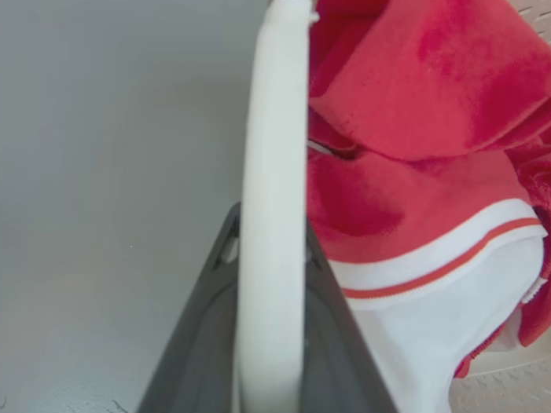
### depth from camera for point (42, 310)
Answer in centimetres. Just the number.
26.9

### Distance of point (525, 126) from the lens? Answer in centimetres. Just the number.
14.2

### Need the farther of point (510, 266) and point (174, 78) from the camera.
point (174, 78)

